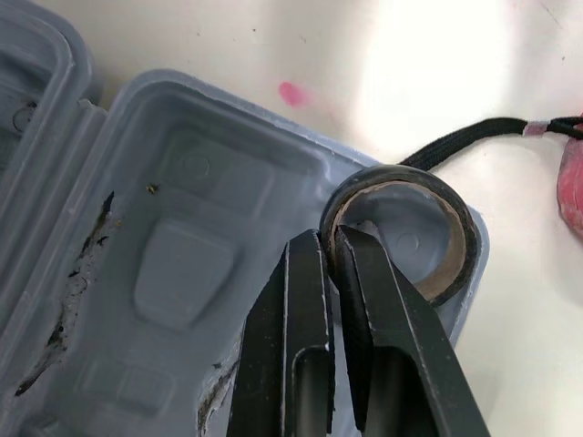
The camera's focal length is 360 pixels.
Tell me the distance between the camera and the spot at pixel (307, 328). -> Approx. 6.1 centimetres
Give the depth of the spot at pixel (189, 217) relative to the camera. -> Approx. 11.0 centimetres
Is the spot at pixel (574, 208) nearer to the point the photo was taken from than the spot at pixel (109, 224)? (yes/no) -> No
